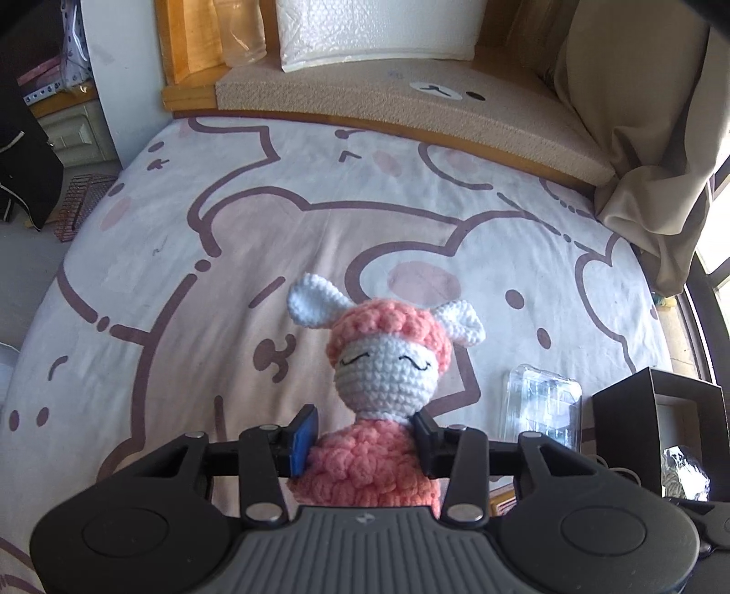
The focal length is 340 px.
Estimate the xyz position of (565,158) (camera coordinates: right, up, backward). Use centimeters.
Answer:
(27.1, 23.5, -35.4)

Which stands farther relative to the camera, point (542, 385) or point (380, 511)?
point (542, 385)

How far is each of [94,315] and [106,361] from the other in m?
0.049

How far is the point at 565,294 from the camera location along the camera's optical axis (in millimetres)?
301

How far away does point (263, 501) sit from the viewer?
2.53 inches

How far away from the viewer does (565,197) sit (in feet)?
1.289

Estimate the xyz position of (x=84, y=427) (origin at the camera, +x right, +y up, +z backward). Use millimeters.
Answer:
(-205, -69, -180)

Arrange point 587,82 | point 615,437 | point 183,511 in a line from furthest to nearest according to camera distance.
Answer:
point 587,82, point 615,437, point 183,511

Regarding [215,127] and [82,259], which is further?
[215,127]

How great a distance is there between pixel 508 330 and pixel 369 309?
17.8 cm

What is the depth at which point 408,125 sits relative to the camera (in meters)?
0.354

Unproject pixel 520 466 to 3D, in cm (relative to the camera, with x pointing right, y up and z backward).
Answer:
(4.5, -3.8, -8.5)

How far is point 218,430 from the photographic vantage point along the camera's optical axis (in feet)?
0.653

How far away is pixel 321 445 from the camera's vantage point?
0.119 m

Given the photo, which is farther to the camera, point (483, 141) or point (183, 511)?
point (483, 141)

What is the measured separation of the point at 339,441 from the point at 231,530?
0.213 ft

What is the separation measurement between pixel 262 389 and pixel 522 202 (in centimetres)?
35.8

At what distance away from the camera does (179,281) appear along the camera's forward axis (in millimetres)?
243

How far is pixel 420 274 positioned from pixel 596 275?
0.231m

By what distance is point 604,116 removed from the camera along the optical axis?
0.382 m

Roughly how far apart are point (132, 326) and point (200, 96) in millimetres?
310

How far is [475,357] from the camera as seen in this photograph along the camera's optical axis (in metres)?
0.251

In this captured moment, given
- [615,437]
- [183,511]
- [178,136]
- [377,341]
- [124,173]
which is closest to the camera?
[183,511]
